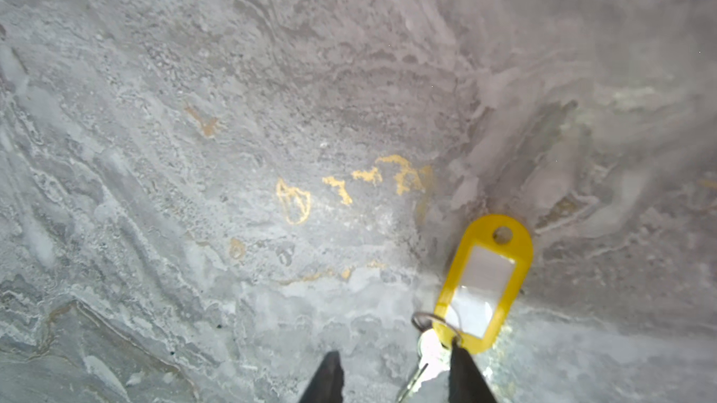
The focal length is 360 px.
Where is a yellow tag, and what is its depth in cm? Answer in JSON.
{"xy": [492, 261], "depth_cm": 11.4}
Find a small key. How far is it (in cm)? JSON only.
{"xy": [435, 356], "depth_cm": 13.1}
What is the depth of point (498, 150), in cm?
10.7
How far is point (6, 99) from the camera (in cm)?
15.1
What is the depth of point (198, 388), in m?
0.170
